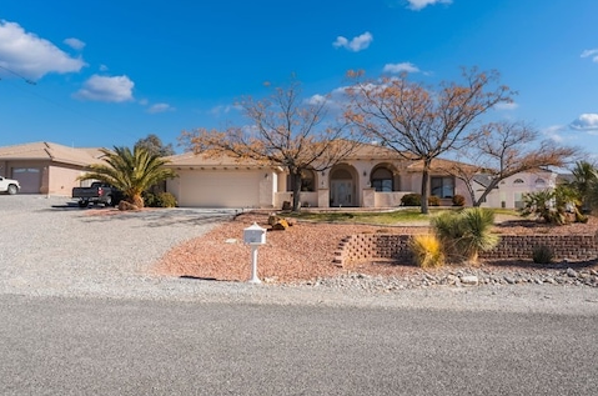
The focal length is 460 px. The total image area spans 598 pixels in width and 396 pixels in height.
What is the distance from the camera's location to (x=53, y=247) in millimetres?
14153

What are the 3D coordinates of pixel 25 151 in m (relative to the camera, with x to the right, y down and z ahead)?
(-20.74, -3.52, 35.15)

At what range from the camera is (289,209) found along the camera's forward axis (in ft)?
83.5

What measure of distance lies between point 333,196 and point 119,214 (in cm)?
1634

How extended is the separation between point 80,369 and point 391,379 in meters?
3.10

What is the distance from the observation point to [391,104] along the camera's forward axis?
22.6 metres

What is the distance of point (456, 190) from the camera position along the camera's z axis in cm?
3196

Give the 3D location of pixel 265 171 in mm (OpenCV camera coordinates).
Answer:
(-2174, -1706, 29643)

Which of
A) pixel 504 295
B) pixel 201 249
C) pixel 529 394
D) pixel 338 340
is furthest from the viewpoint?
pixel 201 249

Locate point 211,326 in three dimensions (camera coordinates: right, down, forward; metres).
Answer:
(-1.20, 1.77, 6.33)

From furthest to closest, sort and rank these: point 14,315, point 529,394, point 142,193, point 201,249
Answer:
point 142,193 → point 201,249 → point 14,315 → point 529,394

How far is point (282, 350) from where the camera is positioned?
5.24 metres

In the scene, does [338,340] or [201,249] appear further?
[201,249]

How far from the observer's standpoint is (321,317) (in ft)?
22.5

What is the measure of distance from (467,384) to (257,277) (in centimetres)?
730

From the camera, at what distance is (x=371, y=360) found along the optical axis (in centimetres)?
492

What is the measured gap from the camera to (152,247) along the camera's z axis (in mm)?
14420

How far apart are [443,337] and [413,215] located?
646 inches

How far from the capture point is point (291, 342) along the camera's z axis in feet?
18.2

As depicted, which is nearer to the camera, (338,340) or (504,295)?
(338,340)

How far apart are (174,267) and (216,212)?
455 inches

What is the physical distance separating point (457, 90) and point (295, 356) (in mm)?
20181

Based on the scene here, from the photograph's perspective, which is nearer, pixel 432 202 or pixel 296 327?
pixel 296 327
